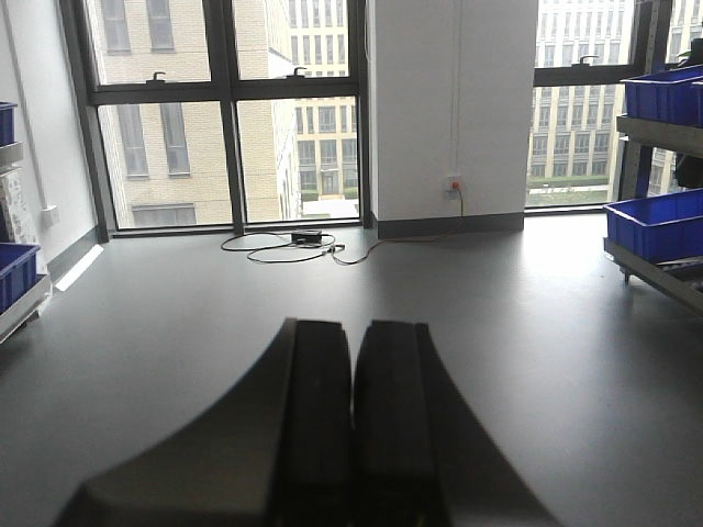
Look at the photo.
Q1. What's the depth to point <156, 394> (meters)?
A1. Around 1.705 m.

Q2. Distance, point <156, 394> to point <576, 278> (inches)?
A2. Around 70.6 in.

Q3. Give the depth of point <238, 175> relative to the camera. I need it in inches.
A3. Around 125.4 in.

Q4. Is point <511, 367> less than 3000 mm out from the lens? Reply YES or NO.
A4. YES.

